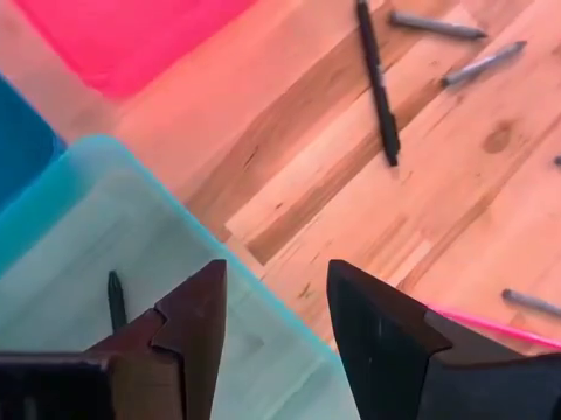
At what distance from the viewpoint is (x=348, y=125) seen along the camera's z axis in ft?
1.028

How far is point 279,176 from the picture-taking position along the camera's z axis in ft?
0.980

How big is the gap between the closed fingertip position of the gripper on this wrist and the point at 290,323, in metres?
0.195

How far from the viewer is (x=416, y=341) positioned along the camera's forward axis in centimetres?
6.5

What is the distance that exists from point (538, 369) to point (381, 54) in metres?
0.321

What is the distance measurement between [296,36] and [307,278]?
19.4 centimetres

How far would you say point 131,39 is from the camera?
278 mm

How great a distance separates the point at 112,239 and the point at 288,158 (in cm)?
14.6

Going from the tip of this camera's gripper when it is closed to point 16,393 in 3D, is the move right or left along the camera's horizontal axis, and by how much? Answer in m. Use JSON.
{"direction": "left", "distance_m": 0.026}

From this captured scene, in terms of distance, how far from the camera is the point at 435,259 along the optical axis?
0.324 meters

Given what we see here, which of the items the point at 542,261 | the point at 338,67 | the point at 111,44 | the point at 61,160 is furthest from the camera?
the point at 542,261

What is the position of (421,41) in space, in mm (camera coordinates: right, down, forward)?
(119, -143, 331)

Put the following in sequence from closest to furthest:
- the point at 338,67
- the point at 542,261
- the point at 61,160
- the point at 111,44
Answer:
the point at 61,160 < the point at 111,44 < the point at 338,67 < the point at 542,261

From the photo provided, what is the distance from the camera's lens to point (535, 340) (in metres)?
0.337

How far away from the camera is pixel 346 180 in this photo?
310 mm

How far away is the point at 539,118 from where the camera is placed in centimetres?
35.2

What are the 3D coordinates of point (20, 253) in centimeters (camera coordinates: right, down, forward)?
(-18.1, 3.1, 24.8)

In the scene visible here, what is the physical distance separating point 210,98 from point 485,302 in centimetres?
28.3

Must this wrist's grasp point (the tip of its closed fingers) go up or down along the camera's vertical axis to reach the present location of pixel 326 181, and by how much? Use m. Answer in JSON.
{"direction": "up", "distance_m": 0.043}

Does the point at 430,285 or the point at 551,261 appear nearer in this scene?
the point at 430,285

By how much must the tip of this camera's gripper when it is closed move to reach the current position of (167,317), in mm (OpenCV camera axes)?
(-22, 0, -42)

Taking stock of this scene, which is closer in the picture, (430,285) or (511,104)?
(430,285)

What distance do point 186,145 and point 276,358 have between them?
17.7 cm

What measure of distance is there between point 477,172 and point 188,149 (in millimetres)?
243

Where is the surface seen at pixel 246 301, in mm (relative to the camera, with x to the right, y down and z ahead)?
(-27, 70, 287)

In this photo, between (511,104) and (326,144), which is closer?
(326,144)

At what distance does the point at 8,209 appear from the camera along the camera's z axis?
19.4 cm
